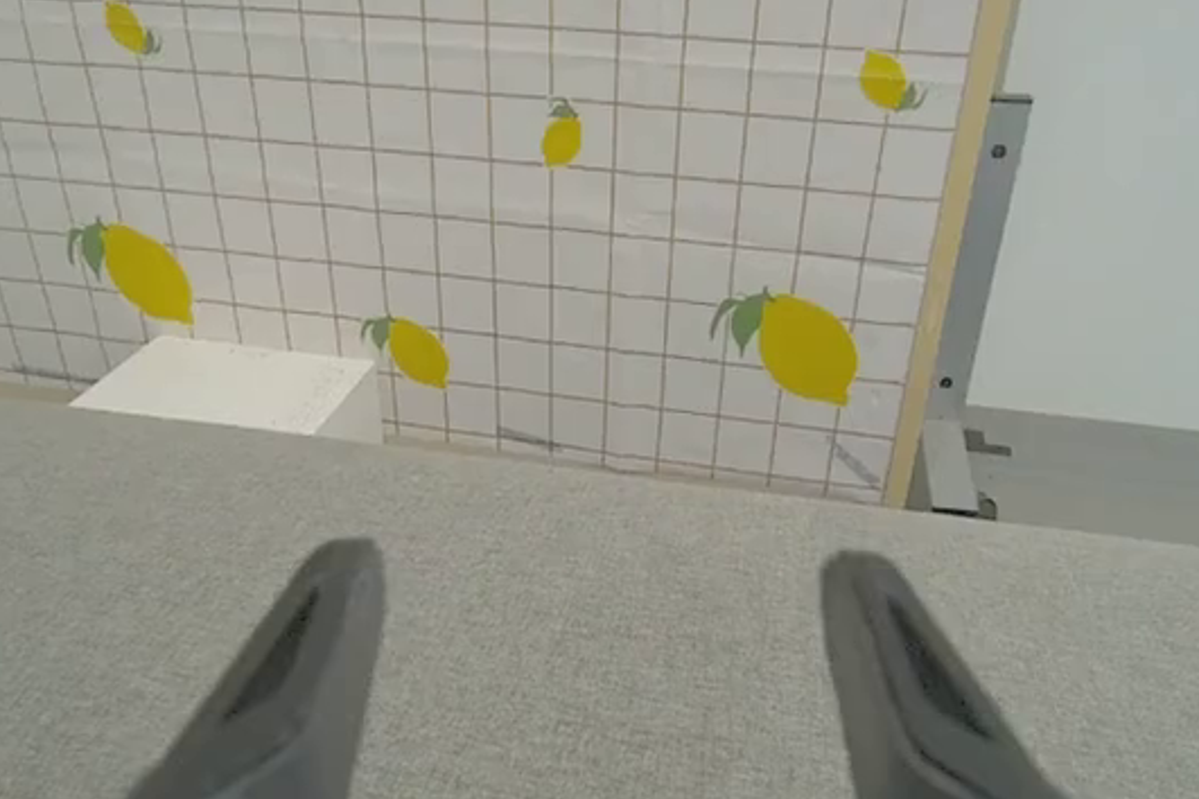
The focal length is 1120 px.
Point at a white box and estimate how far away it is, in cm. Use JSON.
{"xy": [235, 384], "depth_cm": 96.2}
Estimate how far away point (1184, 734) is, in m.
0.317
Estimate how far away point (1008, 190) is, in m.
0.950
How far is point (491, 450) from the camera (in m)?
1.000
